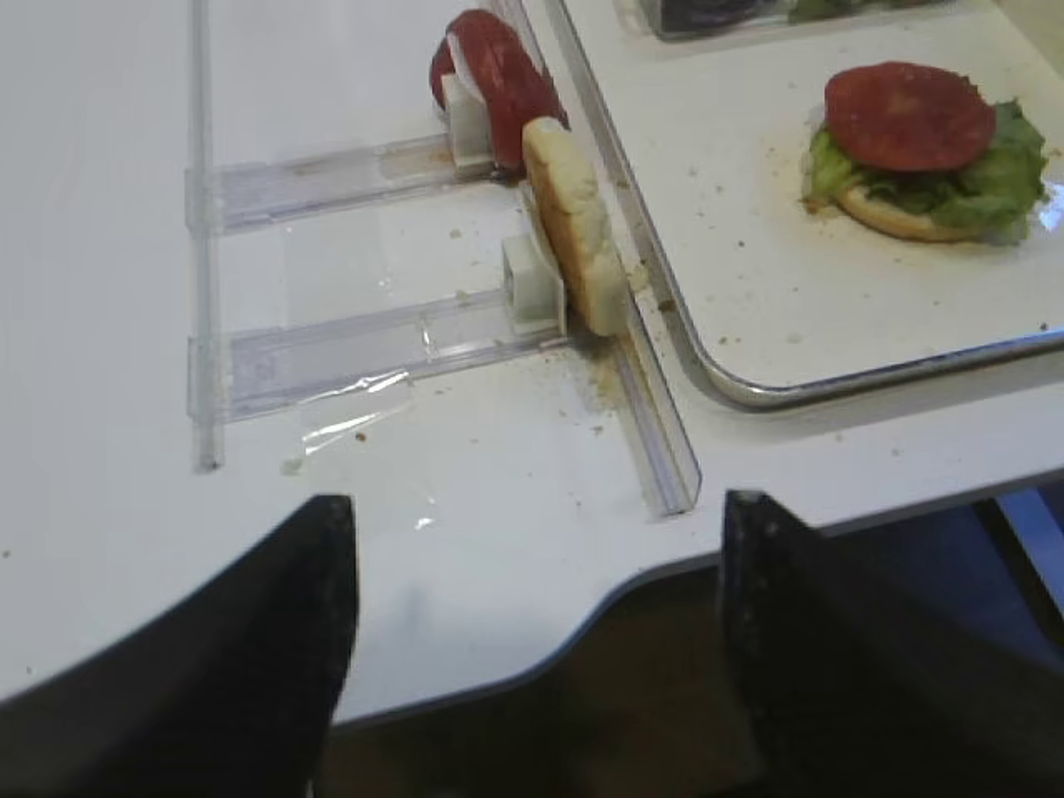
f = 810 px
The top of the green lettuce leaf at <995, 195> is 3.6 centimeters above the tabletop.
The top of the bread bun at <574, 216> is 8.9 centimeters above the tabletop.
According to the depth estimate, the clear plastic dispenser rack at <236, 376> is 33.6 centimeters from the camera.
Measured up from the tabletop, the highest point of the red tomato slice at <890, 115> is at 4.0 centimeters.
